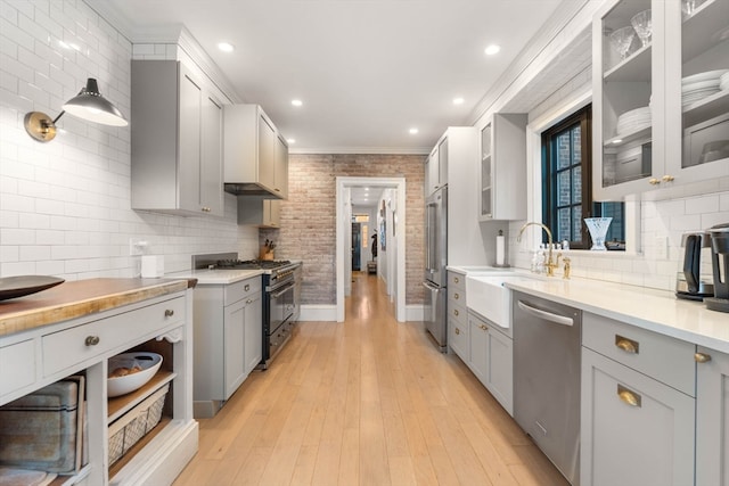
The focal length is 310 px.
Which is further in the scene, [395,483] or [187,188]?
[187,188]

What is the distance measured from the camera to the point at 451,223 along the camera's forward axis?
3.41 metres

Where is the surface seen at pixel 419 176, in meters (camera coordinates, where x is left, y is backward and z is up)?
(-0.88, -4.89, 1.05)

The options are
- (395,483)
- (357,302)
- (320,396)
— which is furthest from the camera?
(357,302)

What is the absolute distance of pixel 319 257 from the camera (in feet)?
15.9

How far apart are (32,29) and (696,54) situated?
9.65 ft

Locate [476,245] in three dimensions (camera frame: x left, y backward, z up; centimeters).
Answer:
(-125, -344, -3)

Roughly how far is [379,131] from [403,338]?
9.08 feet

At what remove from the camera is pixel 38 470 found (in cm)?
104

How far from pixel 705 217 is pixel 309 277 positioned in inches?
168

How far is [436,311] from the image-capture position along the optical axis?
11.7ft

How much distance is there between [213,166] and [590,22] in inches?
112

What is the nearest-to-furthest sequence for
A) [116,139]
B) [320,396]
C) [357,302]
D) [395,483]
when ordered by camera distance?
[395,483] → [116,139] → [320,396] → [357,302]

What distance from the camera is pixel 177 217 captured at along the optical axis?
2578 mm

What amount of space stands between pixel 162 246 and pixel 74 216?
27.4 inches

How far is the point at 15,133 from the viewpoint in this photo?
142 cm

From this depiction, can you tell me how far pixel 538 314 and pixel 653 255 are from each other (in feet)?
2.51

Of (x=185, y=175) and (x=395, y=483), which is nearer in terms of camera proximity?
(x=395, y=483)

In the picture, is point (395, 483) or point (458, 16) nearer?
point (395, 483)

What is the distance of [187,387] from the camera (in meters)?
1.73

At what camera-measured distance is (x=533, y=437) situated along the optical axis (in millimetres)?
1741

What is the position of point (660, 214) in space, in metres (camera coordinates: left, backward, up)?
(-1.62, -1.69, 0.16)

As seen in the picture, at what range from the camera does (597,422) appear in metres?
1.26
